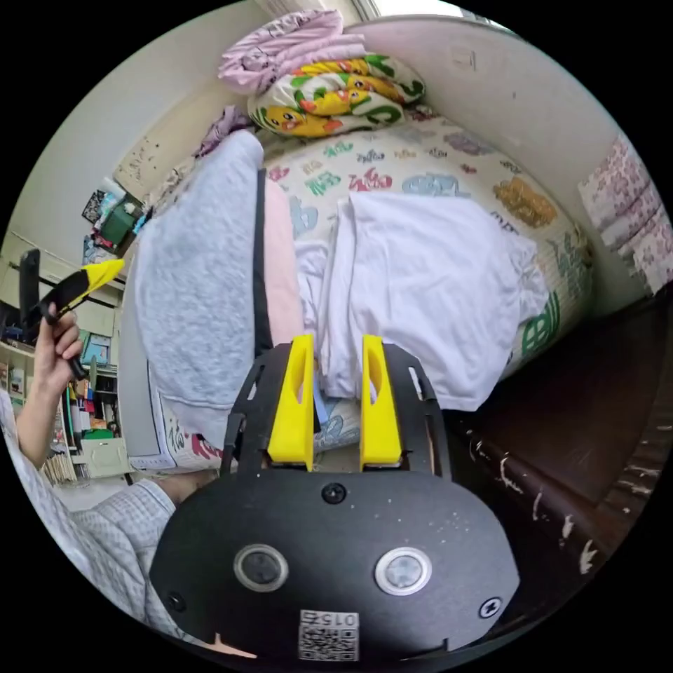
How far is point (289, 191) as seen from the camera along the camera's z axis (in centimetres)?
81.1

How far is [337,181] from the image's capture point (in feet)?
2.466

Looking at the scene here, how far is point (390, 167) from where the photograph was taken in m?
0.703

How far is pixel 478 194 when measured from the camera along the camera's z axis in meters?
0.580

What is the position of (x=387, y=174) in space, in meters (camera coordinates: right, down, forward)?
(0.225, -0.769, 0.699)

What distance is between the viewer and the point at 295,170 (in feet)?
2.724

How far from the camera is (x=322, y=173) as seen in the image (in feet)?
2.568

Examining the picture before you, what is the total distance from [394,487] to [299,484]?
0.027 m

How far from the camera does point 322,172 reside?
78.4 centimetres

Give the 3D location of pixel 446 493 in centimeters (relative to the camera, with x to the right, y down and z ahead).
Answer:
(3.2, 4.4, 4.3)

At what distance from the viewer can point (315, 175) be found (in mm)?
789

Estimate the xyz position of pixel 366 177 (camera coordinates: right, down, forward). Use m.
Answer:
(0.132, -0.757, 0.719)

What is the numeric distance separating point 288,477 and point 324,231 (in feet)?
2.666

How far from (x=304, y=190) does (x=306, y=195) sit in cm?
5.0

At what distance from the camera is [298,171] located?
82.2cm
